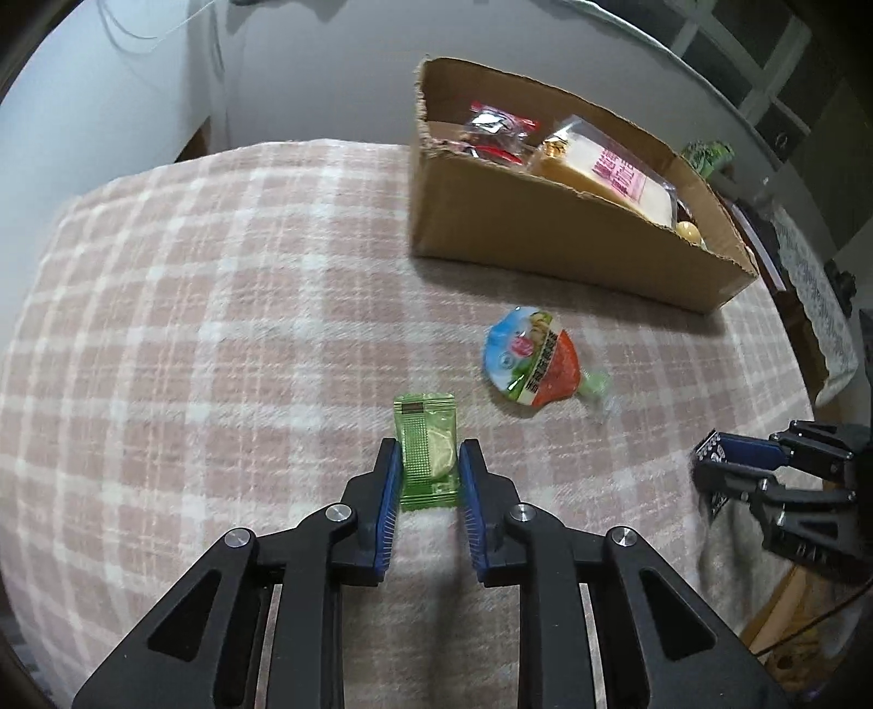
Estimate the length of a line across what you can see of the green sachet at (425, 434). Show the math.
True span ≈ 4.5 cm
Opposite edges: (424, 393), (428, 507)
Span in the image = √((428 - 424)² + (507 - 393)²) = 114 px
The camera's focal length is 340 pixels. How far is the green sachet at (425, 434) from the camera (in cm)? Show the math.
Depth = focal length · true span / span in the image = 340 · 4.5 / 114 = 13.4 cm
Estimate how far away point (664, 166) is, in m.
0.23
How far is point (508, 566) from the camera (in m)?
0.07
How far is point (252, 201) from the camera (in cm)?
16.4
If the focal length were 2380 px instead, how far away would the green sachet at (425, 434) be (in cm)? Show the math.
Depth = focal length · true span / span in the image = 2380 · 4.5 / 114 = 93.9 cm
